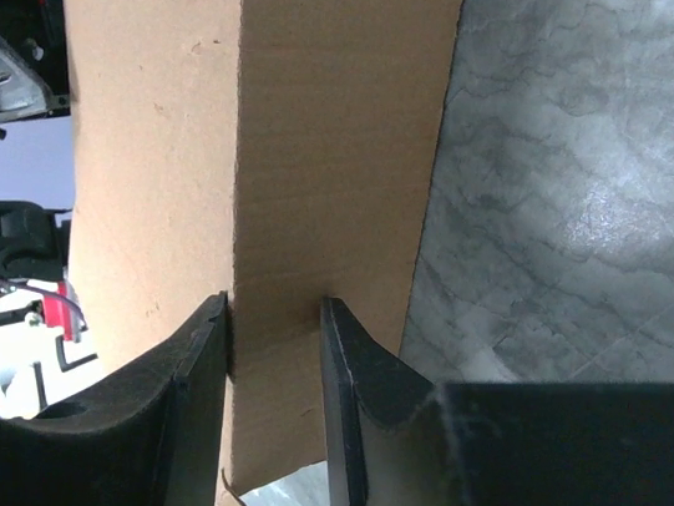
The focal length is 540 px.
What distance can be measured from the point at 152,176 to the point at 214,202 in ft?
0.20

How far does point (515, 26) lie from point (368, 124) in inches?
1.57

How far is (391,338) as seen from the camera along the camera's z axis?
17.4 centimetres

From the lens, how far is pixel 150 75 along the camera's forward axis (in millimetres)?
171

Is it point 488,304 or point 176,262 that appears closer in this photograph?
point 488,304

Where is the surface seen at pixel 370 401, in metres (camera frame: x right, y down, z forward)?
(0.004, 0.020, 0.074)

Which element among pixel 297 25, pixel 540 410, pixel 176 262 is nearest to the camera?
pixel 540 410

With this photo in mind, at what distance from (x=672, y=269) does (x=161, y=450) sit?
3.70 inches

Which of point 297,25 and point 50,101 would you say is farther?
point 50,101

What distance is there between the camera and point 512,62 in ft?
0.42

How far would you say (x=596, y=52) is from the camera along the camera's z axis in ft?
0.36

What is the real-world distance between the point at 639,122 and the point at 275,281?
0.09 meters

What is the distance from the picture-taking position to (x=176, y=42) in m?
0.14

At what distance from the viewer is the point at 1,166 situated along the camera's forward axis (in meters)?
0.81

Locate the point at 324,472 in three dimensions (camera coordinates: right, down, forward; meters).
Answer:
(-0.006, 0.097, 0.241)

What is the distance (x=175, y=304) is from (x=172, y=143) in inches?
2.11

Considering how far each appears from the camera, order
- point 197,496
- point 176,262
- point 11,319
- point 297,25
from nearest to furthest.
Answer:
point 197,496 < point 297,25 < point 176,262 < point 11,319

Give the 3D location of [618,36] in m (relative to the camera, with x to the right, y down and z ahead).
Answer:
(0.054, -0.041, 0.106)

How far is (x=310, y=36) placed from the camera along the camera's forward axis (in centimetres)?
11.5

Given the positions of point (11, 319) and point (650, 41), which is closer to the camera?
point (650, 41)

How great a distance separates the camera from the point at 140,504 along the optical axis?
5.7 cm

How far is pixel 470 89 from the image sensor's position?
139mm

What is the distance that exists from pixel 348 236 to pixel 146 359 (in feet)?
0.22
